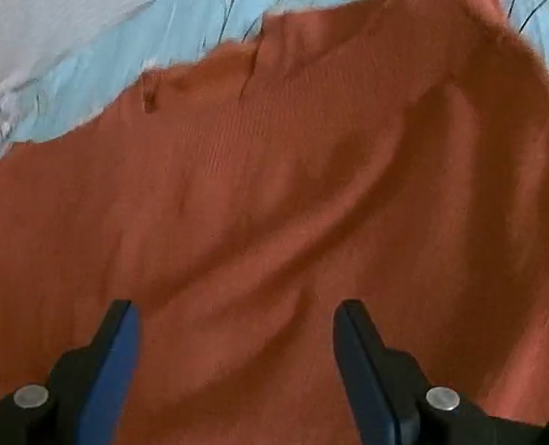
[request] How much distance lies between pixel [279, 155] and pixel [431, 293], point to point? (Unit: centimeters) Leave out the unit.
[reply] 14.0
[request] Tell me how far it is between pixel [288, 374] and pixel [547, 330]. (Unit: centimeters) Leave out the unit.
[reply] 9.8
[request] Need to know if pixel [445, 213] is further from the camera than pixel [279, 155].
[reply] No.
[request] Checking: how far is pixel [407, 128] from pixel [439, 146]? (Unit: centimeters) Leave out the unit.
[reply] 2.7
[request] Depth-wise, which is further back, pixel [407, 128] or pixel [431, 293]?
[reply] pixel [407, 128]
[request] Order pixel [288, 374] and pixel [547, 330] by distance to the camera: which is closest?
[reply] pixel [547, 330]
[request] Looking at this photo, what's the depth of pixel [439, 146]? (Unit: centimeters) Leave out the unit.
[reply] 19.0
